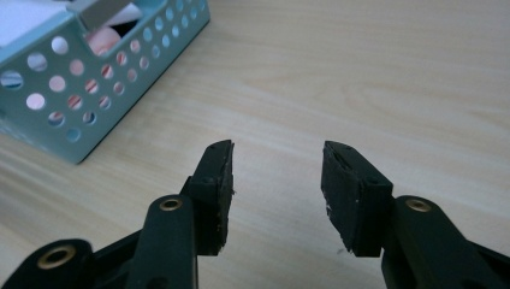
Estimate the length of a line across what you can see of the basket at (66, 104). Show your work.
True size ≈ 8.1 cm
Opposite edges: (51, 19), (138, 98)
Apparent size = √((138 - 51)² + (98 - 19)²) = 118 px
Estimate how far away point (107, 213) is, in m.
0.160
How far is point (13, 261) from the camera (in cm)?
14.9
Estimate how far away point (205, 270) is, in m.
0.134
